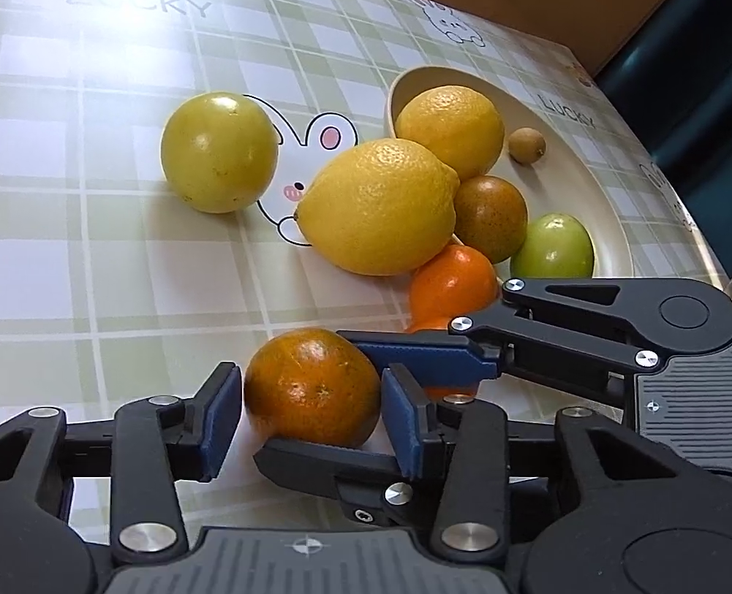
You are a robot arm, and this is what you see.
Between the big lemon near (379, 207) and the green fruit near (552, 245), the lens is nearest to the big lemon.
Between the round yellow fruit near (219, 153) and the dark-skinned orange near (313, 386), the lens is nearest to the dark-skinned orange.
Between the point at (396, 486) and the small brown fruit near (526, 145), the lens is nearest to the point at (396, 486).
Between the cream bowl near (613, 222) and the point at (472, 38), the lens is nearest to the cream bowl near (613, 222).
Between the point at (185, 346) and the point at (347, 104), the lens is nearest to the point at (185, 346).
